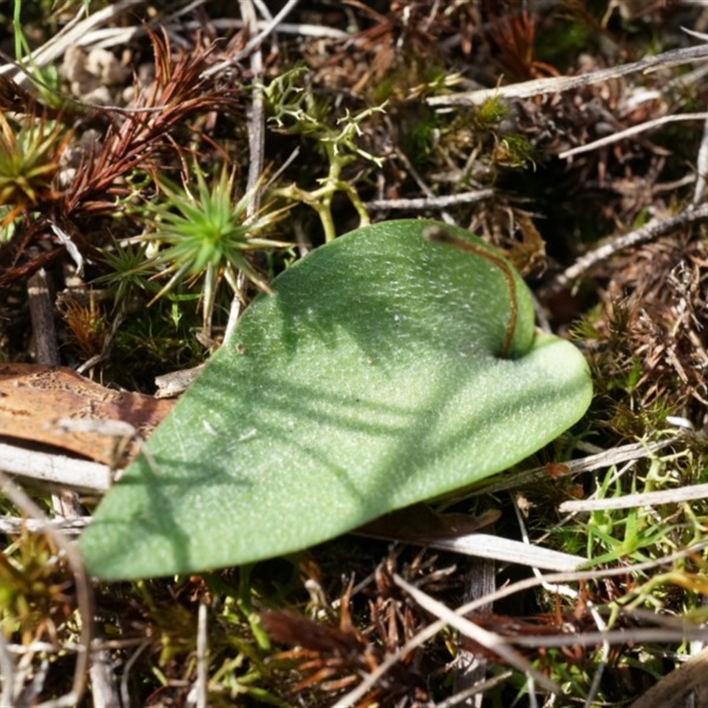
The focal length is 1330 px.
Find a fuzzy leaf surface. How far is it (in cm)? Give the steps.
Pixel: (342, 408)
Endpoints: (80, 546), (530, 305)
Span in pixels = √((530 − 80)² + (546 − 305)²) = 510 px
Actual span ≈ 4.1 cm
Depth = focal length × actual span / span in pixels = 1330 × 4.1 / 510 = 10.7 cm
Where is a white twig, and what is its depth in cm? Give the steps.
Pixel: (476, 634)
Endpoints: (393, 577), (559, 690)
Span in pixels = √((559 − 393)² + (690 − 577)²) = 201 px
Actual span ≈ 1.5 cm
Depth = focal length × actual span / span in pixels = 1330 × 1.5 / 201 = 9.9 cm
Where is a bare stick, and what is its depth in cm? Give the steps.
Pixel: (430, 201)
Endpoints: (364, 205), (493, 196)
Span in pixels = √((493 − 364)² + (205 − 196)²) = 129 px
Actual span ≈ 1.2 cm
Depth = focal length × actual span / span in pixels = 1330 × 1.2 / 129 = 12.4 cm
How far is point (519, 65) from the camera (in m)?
0.129
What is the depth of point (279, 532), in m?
0.097
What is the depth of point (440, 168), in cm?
12.7
